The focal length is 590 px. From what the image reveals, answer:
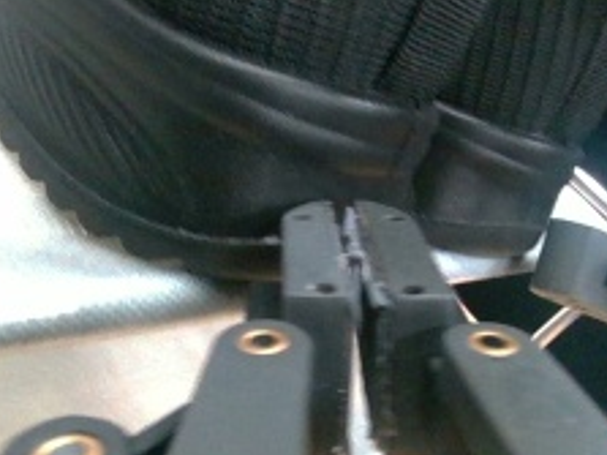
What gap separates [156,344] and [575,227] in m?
0.252

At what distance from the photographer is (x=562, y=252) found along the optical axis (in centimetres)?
17.2

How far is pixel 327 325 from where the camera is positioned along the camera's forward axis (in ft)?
0.267

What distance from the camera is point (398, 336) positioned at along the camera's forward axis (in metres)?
0.082

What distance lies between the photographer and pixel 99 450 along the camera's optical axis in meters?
0.058

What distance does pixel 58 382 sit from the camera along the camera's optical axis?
29.4 centimetres

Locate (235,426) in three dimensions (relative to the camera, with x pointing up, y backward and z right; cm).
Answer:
(-2.0, -5.9, -0.7)

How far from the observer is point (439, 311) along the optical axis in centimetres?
8.4

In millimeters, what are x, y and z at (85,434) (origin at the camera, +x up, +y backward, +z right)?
(-22, -60, -23)

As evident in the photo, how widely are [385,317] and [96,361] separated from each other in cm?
27.1

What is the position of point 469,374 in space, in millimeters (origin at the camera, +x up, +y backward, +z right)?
(-17, -69, 20)

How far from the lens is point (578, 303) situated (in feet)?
0.560

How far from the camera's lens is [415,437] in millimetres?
82

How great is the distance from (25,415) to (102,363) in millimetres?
51

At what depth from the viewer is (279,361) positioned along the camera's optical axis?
0.230 feet
